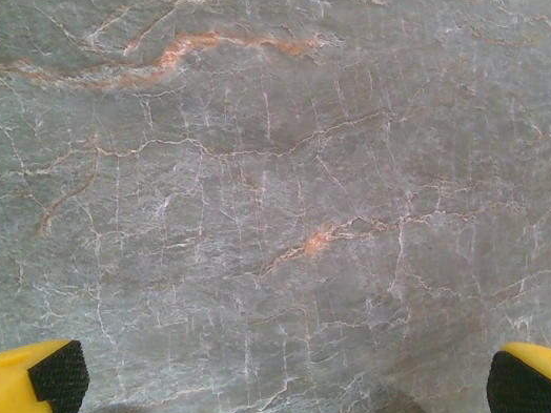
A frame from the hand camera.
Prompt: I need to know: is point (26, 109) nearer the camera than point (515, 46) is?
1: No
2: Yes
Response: 2

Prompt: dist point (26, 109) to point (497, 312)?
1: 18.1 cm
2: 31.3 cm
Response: 2

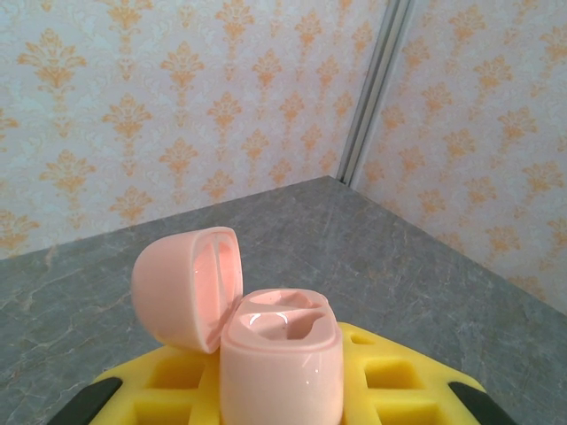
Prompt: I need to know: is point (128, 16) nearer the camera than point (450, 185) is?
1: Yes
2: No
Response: 1

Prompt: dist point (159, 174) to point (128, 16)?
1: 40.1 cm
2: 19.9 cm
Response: 2

